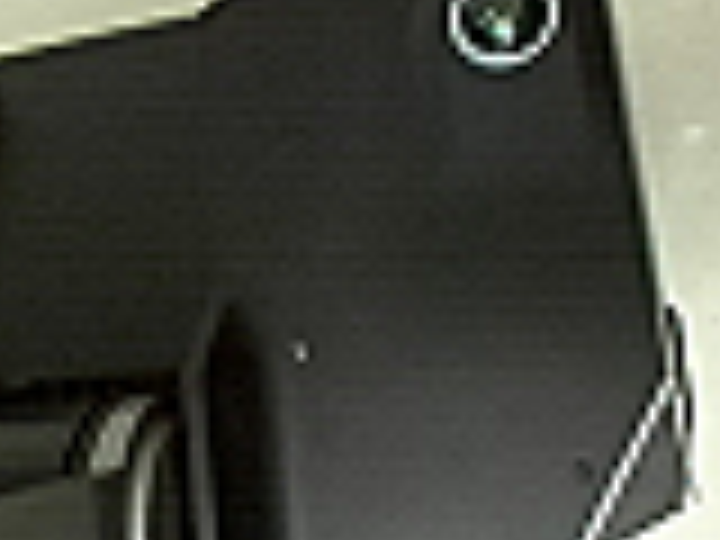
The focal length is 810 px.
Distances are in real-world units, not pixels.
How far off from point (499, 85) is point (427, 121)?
41 millimetres

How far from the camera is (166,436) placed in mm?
371

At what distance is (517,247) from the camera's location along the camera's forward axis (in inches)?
16.49

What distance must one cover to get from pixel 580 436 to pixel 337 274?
0.143 meters

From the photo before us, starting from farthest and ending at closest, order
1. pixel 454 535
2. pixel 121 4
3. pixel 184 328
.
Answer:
pixel 121 4, pixel 184 328, pixel 454 535

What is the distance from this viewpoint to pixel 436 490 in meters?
0.407

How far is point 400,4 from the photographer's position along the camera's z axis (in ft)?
1.444

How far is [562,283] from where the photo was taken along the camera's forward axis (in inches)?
16.28

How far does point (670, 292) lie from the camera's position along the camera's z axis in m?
0.672

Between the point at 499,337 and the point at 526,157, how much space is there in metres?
0.093

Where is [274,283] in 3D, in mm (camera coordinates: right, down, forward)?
(-46, 7, 430)

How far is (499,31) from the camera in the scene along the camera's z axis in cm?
42.9

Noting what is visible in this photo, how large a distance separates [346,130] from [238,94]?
6.5 cm

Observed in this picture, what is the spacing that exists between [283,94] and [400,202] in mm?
89

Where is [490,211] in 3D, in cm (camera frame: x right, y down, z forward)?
(6.6, -3.0, 42.3)

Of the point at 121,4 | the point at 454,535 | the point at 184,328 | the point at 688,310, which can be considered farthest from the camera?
the point at 121,4

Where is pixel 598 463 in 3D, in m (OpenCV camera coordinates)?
(0.112, 0.092, 0.399)

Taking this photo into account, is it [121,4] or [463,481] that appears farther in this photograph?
[121,4]

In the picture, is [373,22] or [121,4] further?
[121,4]

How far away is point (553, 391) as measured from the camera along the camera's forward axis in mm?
407

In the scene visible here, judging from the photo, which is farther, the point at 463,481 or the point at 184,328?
the point at 184,328

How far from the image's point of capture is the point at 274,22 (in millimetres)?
449

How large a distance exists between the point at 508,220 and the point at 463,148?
0.044 metres
